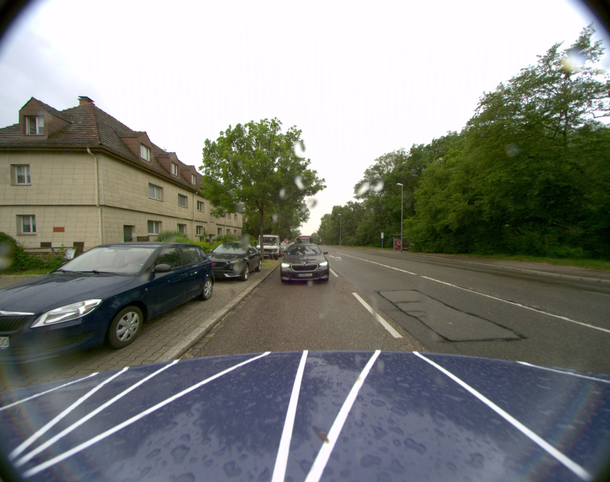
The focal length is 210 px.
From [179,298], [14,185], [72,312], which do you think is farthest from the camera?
[14,185]

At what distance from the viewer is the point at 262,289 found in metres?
7.93

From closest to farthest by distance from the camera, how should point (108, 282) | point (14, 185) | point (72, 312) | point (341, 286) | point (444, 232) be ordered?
point (72, 312) → point (108, 282) → point (341, 286) → point (14, 185) → point (444, 232)

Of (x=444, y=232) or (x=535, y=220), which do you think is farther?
(x=444, y=232)

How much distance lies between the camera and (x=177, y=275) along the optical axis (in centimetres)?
438

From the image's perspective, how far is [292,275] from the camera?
7.61 meters

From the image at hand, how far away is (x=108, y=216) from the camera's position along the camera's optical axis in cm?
1200

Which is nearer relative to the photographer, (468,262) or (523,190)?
(523,190)

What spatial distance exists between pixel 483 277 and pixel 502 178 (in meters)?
7.41

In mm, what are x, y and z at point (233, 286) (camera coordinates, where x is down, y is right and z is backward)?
(1584, -2670, -7900)

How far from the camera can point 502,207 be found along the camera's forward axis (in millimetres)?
15184

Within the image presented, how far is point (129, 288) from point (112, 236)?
1239 cm

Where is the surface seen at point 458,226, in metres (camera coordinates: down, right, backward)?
(-1.59, 14.35, -20.24)

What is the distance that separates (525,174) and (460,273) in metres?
7.66

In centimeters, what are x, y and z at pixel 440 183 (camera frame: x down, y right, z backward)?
(-713, 1589, -2542)

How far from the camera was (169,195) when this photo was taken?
17.5m

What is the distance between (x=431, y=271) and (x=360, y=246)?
1800 inches

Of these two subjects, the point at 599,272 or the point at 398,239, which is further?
the point at 398,239

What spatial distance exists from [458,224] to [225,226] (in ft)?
92.3

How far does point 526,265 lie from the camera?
14.1m

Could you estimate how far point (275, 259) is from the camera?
20.0 metres

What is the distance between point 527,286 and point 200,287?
10745 mm

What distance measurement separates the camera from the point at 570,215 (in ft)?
44.2
